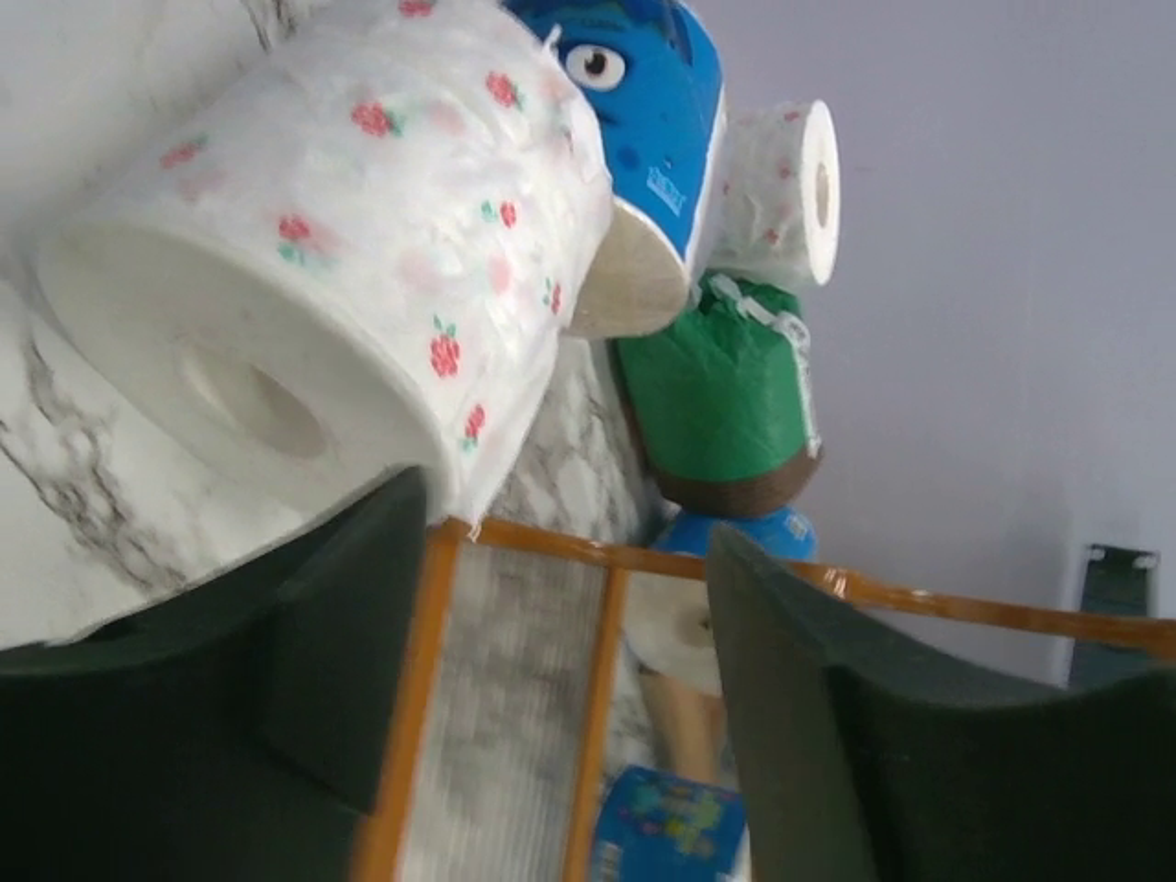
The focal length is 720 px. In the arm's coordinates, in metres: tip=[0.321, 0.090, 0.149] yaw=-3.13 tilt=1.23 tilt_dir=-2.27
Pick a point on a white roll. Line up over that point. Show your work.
White roll: at (327, 285)
Where the gripper would land: (169, 495)
Offset right in the image ~ -0.023 m, after correcting for the viewing angle (in raw pixels, the point is right of the landing spot)
Offset up in the image ~ 0.051 m
Image right, in the arm's axes = (cos(yaw), sin(yaw)) = (cos(-3.13), sin(-3.13)) = (-1.000, -0.012)
Image up, in the arm's axes = (-sin(yaw), cos(yaw)) = (0.012, -1.000)
Move = offset right * image right + offset up * image up = -0.023 * (-1.000, -0.012) + 0.051 * (0.012, -1.000) = (0.024, -0.051) m
Target = tip + move = (0.321, 0.090) + (0.024, -0.051) = (0.345, 0.039) m
Length of the move = sqrt(0.024**2 + (-0.051)**2) = 0.056 m
Lined up to begin with (within 0.02 m)? 0.056 >= 0.02, so no
